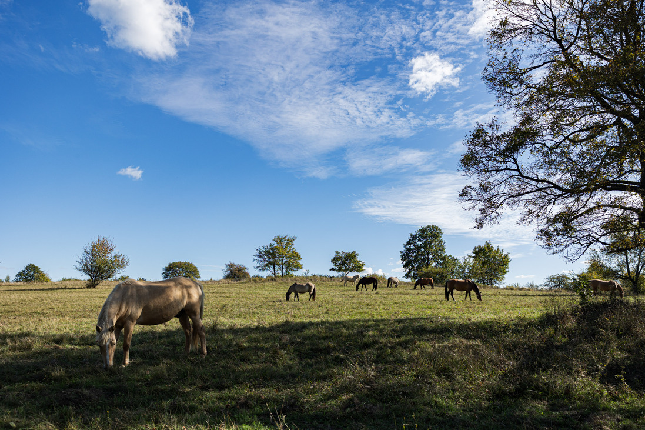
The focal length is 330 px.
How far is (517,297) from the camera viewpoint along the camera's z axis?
2805 cm

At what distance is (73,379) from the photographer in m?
7.28

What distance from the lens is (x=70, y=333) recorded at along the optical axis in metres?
11.4

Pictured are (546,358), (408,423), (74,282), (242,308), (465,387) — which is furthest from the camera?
(74,282)

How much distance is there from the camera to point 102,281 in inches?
1969

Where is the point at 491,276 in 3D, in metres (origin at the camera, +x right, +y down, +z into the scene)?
(36.20, 13.20, 71.56)

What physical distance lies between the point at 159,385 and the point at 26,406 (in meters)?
2.14

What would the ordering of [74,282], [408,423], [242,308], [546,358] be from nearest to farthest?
[408,423] → [546,358] → [242,308] → [74,282]

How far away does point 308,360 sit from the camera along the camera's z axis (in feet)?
28.3

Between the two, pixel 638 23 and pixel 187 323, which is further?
pixel 638 23

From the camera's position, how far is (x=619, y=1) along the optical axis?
11742 millimetres

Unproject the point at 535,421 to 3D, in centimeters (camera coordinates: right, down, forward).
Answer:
(349, 337, 547)

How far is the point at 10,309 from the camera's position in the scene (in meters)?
19.4

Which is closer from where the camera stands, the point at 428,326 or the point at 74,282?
the point at 428,326

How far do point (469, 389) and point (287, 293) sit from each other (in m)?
19.7

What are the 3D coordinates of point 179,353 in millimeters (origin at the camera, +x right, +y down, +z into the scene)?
(-3948, 3818, 9250)

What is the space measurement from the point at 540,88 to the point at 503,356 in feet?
35.8

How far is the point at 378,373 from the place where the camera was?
7.26 meters

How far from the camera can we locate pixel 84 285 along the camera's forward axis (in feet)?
145

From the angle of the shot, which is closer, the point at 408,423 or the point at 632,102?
the point at 408,423

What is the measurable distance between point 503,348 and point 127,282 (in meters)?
9.99

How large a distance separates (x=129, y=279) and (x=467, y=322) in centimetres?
1161

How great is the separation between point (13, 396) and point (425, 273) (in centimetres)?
6323
